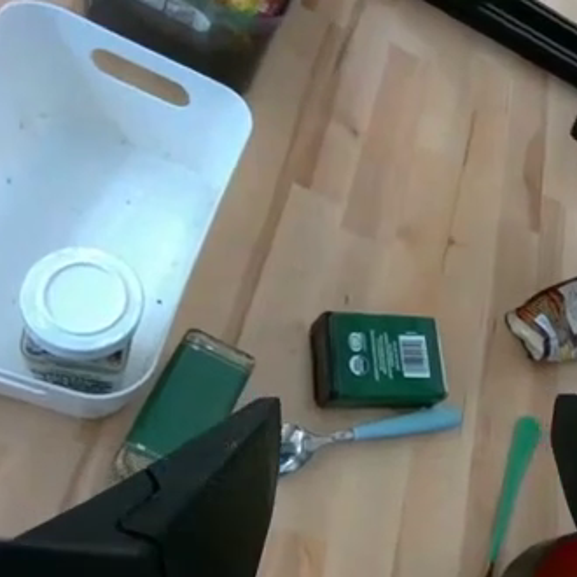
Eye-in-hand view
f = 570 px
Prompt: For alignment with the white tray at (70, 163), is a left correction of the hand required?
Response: yep

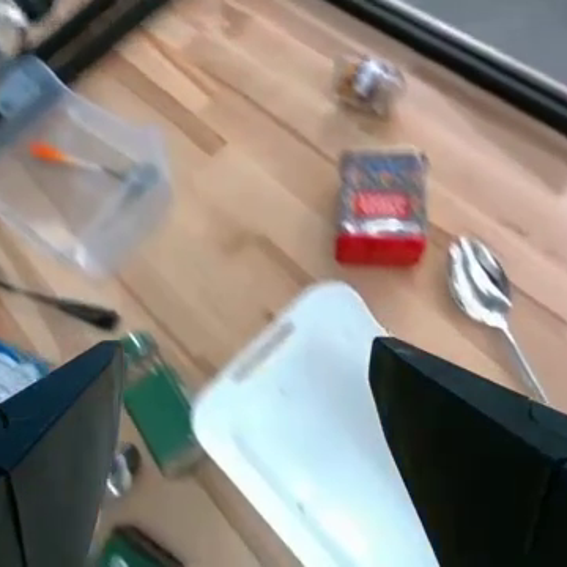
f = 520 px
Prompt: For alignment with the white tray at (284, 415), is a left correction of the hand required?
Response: nope

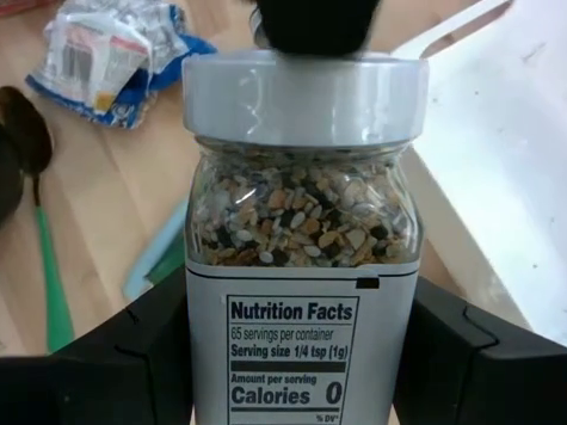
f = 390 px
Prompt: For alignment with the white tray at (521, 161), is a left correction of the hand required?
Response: nope

